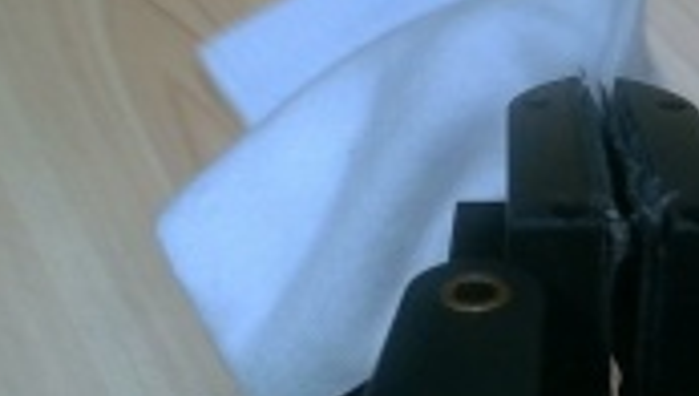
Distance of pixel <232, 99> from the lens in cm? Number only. 22.8
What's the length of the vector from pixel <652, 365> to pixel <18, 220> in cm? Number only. 18.2
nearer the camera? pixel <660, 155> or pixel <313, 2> pixel <660, 155>
